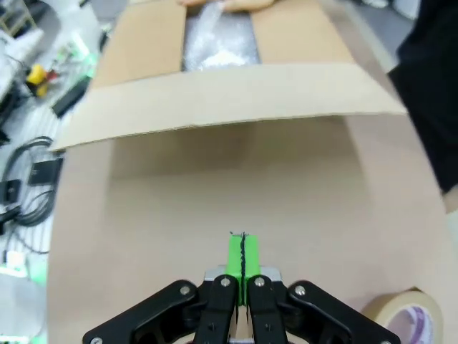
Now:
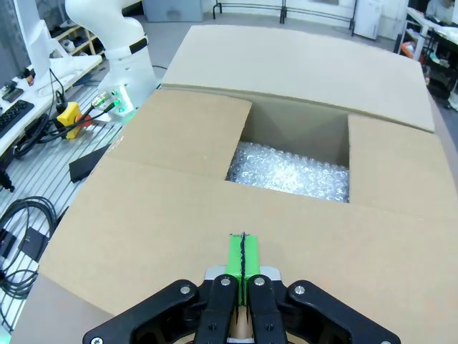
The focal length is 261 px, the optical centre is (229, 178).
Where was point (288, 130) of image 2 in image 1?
hidden
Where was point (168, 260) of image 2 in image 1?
[169, 53]
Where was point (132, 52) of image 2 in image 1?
[81, 8]
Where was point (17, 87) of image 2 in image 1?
out of view
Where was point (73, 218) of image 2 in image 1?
[106, 63]
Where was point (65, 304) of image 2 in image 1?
[96, 151]
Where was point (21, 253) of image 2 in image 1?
[31, 187]
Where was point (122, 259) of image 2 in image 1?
[144, 62]
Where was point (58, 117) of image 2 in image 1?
[29, 79]
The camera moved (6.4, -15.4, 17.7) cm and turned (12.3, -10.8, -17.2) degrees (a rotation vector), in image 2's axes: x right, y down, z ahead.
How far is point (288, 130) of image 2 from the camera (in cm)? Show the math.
Match in image 1: hidden, so can't triangulate
Estimated depth ≈ 30.4 cm
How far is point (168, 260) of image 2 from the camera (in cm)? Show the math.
Match in image 1: (169, 53)
Lens distortion: too large to triangulate
Estimated depth ≈ 16.2 cm
